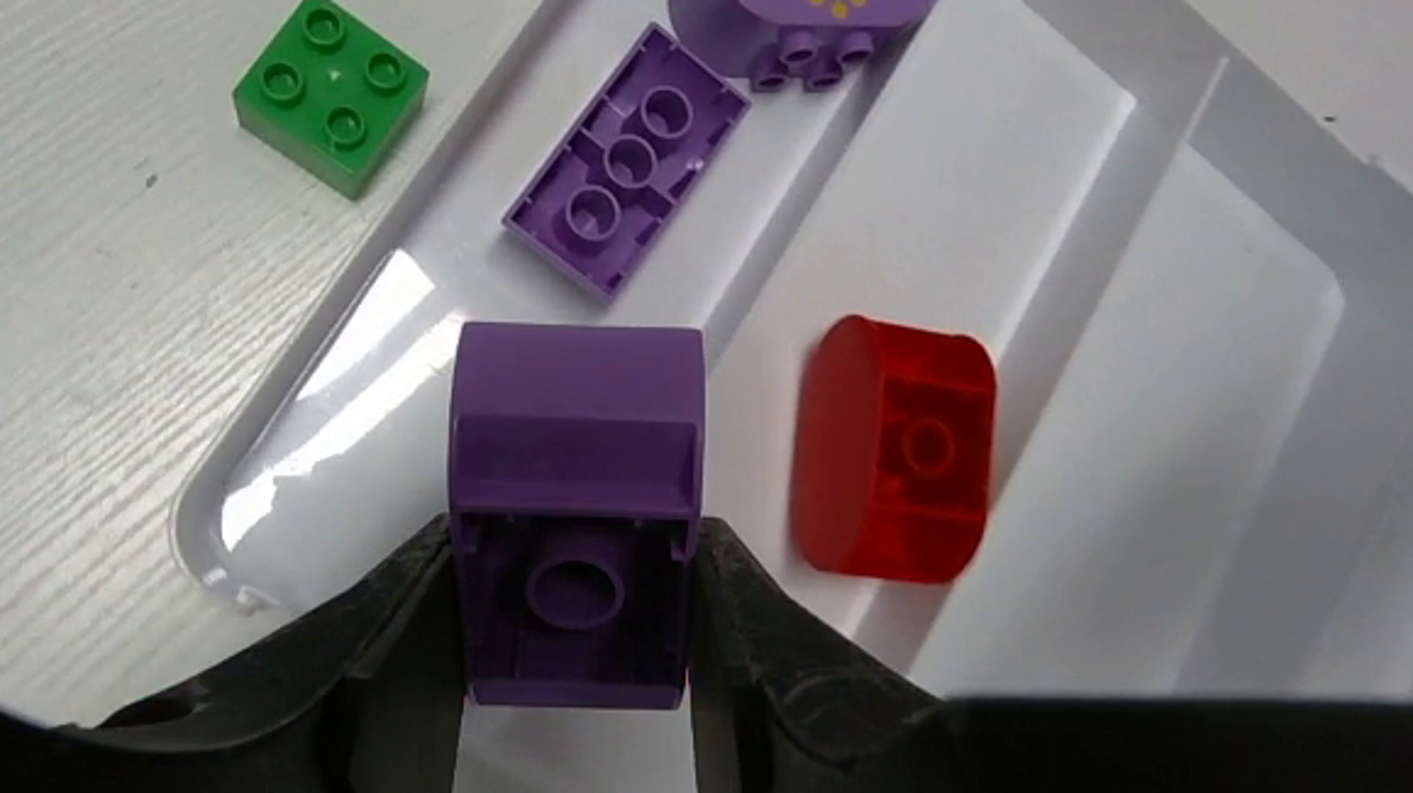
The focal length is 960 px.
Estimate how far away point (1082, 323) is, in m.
0.271
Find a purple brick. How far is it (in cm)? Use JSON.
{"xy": [628, 159], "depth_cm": 23.2}
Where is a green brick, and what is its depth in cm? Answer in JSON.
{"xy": [330, 93], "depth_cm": 21.4}
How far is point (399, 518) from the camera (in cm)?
22.8
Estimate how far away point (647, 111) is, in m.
0.235
